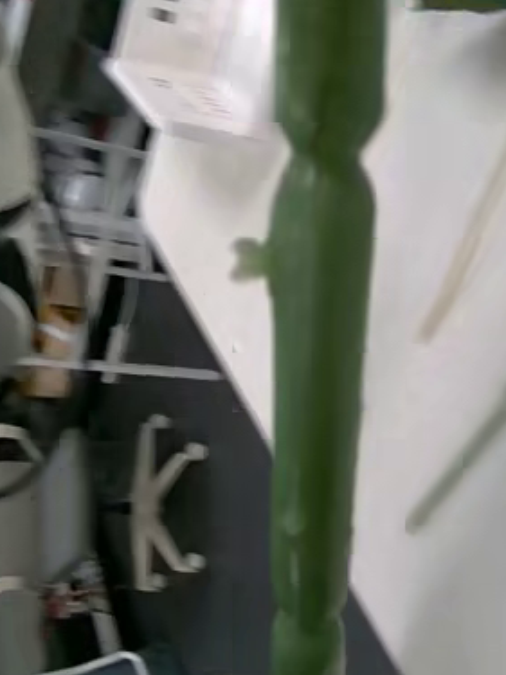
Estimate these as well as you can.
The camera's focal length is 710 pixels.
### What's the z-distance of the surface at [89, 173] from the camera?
3.12 m.

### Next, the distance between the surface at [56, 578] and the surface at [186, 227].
1.84 m.

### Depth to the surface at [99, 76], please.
3.09 m.

